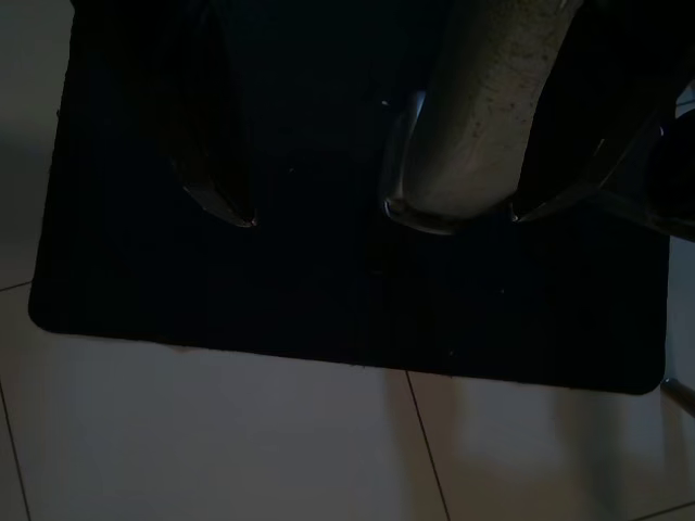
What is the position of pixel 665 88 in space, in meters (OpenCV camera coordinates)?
(0.050, -0.028, 0.067)

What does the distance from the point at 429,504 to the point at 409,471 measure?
0.055m

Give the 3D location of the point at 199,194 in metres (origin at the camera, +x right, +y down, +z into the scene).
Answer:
(-0.032, -0.016, 0.094)

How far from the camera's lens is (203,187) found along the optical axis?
8.7cm

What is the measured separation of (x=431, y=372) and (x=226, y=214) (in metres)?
0.601

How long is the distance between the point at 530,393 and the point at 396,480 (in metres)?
0.239

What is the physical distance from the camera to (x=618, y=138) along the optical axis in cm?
7.5

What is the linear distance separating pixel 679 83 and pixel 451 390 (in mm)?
630

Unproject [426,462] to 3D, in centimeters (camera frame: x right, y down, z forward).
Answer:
(11.7, 29.2, 64.0)

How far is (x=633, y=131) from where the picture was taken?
0.073 meters

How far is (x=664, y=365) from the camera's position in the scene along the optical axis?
2.066 feet

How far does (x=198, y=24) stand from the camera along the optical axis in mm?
69

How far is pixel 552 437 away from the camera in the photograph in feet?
2.108

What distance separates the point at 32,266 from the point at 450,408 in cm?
68.7

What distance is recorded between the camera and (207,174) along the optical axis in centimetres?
8.2

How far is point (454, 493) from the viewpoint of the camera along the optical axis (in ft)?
2.117

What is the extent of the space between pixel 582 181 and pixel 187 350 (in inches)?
26.17

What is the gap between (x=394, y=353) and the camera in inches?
25.92
